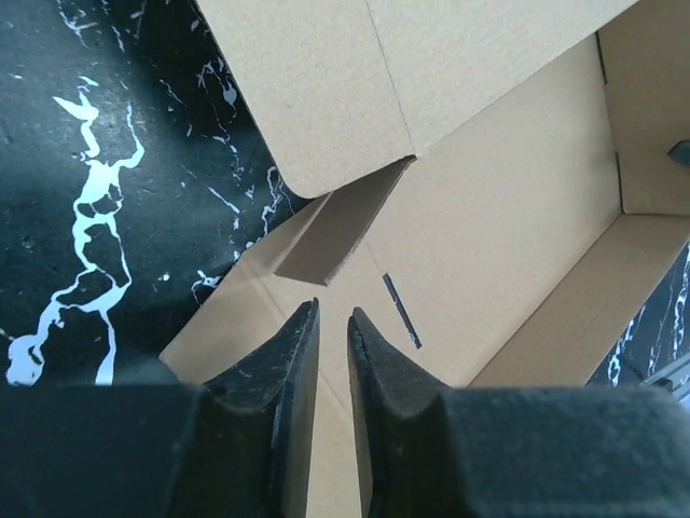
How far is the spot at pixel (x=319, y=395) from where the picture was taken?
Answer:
8.9 inches
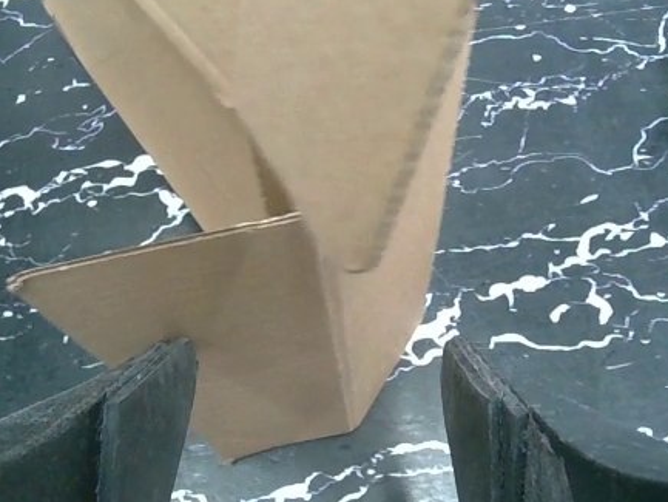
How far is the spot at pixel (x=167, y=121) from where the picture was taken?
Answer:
13.8 inches
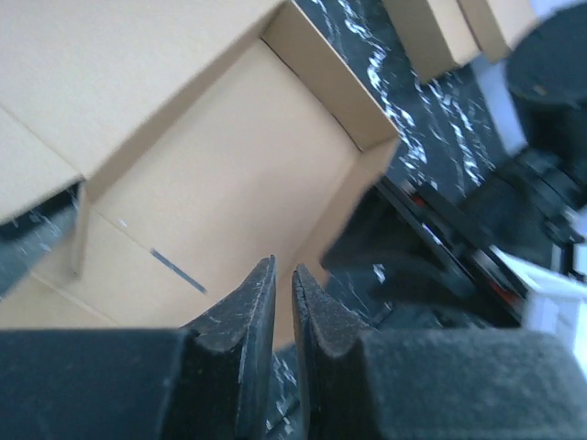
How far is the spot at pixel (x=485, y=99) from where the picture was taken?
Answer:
24.5 inches
